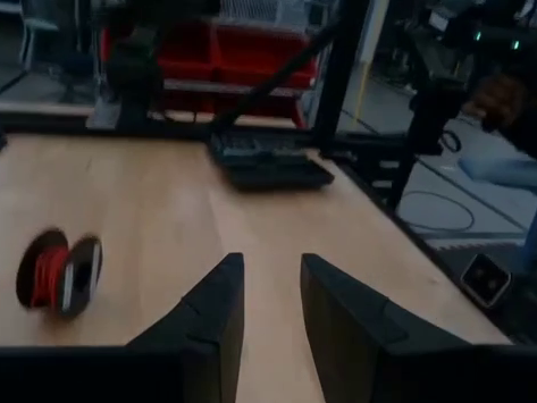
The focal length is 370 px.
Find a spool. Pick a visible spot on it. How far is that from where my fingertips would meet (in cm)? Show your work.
Where the fingertips would meet: at (273, 271), depth ≈ 11.0 cm
Spool: at (59, 271), depth ≈ 26.6 cm
Ahead = object depth − fingertip depth = 26.6 − 11.0 = 15.6 cm
Right of the fingertips ≈ -14.1 cm
Down from the fingertips ≈ 2.8 cm
Distance = √(ahead² + right² + down²) = √(15.6² + (-14.1)² + 2.8²) = 21.2 cm
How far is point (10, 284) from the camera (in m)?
0.32
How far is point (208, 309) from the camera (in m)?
0.07
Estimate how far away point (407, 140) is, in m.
0.79
